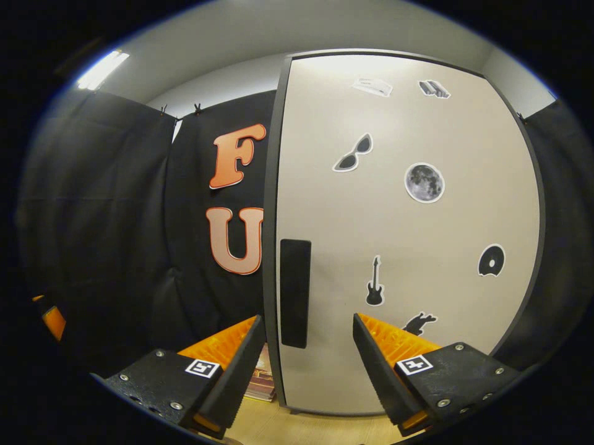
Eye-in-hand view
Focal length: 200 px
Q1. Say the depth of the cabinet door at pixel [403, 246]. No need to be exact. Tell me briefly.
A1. Close to 18 centimetres.

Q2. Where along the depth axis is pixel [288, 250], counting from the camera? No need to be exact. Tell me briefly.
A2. About 21 centimetres.

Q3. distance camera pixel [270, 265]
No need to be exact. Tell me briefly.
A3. Roughly 21 centimetres from the viewpoint.

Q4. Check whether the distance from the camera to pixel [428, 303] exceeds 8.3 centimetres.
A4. Yep.

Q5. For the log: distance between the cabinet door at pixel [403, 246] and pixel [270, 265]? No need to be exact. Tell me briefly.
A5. approx 14 centimetres

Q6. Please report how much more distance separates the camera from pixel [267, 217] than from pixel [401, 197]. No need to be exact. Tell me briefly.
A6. About 3 centimetres.

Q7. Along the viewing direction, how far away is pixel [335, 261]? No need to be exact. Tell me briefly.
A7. 20 centimetres.

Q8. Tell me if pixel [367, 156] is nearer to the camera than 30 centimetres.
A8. Yep.

